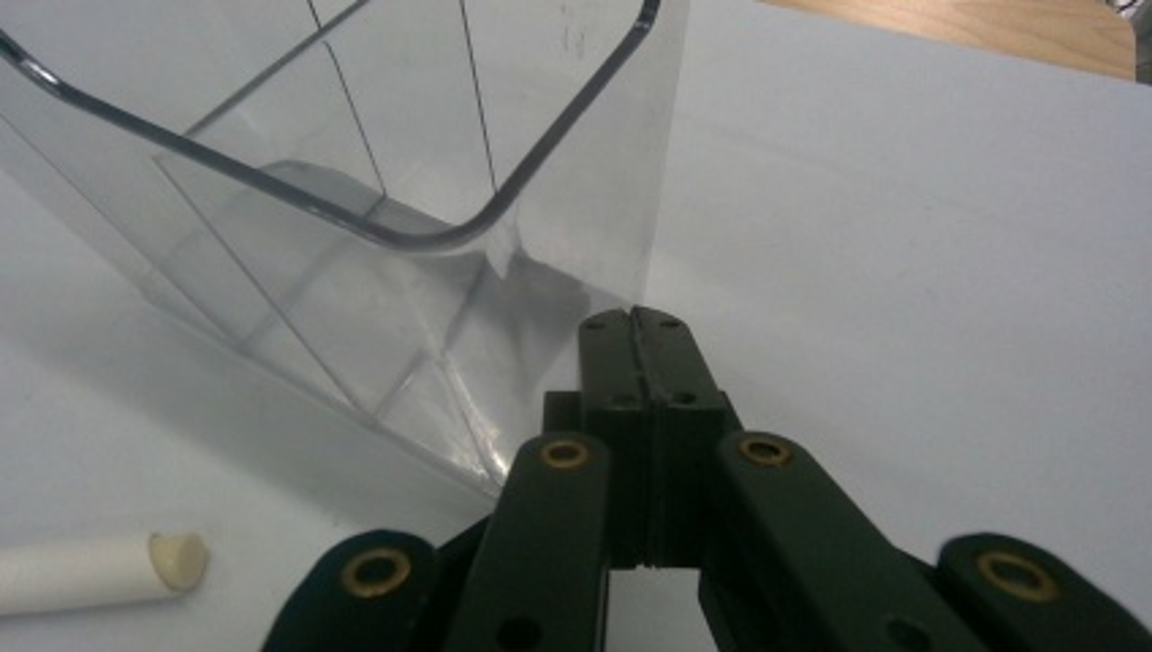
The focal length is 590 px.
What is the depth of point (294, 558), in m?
0.122
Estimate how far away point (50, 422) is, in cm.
13.9
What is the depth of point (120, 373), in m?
0.146
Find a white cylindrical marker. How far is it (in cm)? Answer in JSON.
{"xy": [142, 566], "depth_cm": 10.9}
